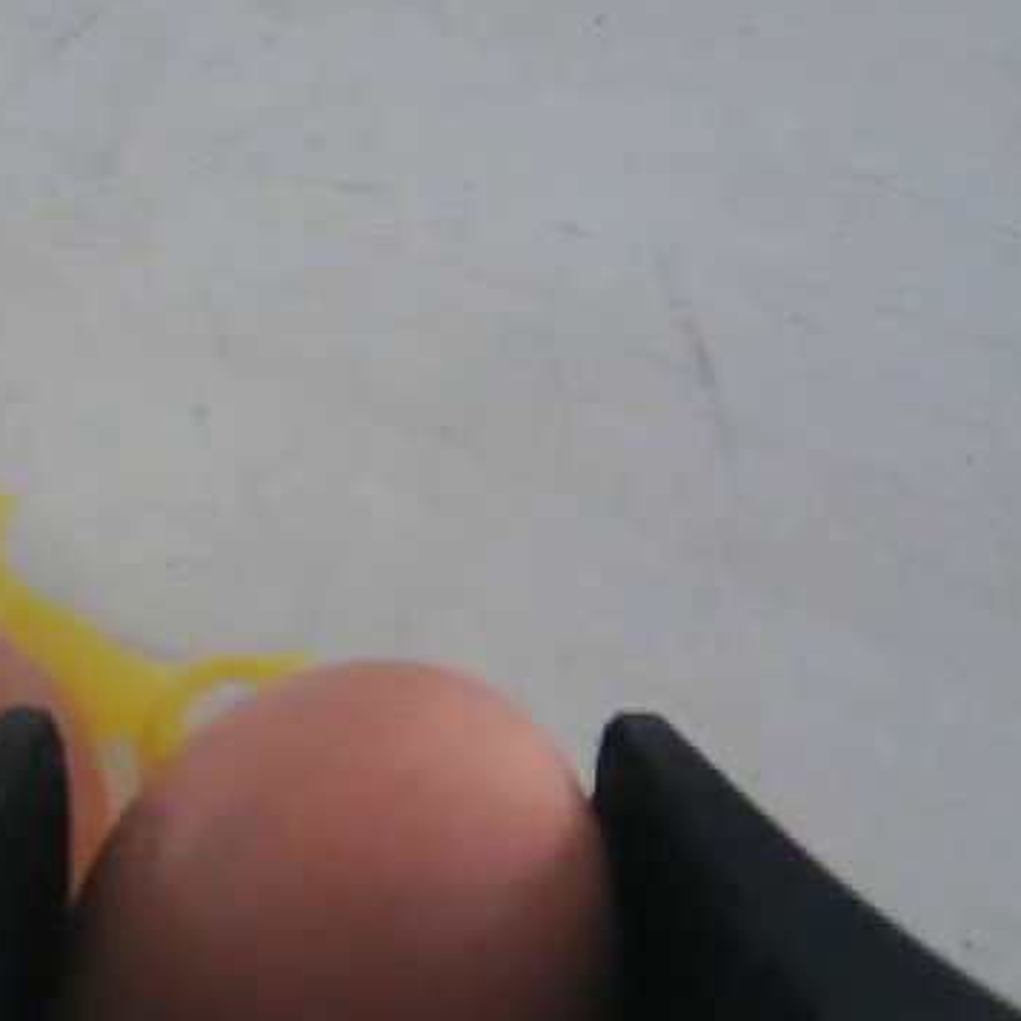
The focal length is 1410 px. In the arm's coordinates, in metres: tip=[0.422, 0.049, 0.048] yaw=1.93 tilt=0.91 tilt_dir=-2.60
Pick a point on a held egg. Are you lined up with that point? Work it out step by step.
Held egg: pixel (336, 925)
Spot straight below the gripper: (337, 812)
Gap right in the image ≈ 0.005 m
Gap up in the image ≈ -0.015 m
Image right, in the arm's axes = (cos(yaw), sin(yaw)) = (cos(1.93), sin(1.93)) = (-0.352, 0.936)
Image up, in the arm's axes = (-sin(yaw), cos(yaw)) = (-0.936, -0.352)
Move = gap right * image right + gap up * image up = 0.005 * (-0.352, 0.936) + (-0.015) * (-0.936, -0.352) = (0.012, 0.010) m
New position = tip + move = (0.422, 0.049) + (0.012, 0.010) = (0.434, 0.059) m
Distance to move = sqrt(0.012^2 + 0.010^2) = 0.016 m
Lined up (within 0.02 m)? 0.016 < 0.02, so yes
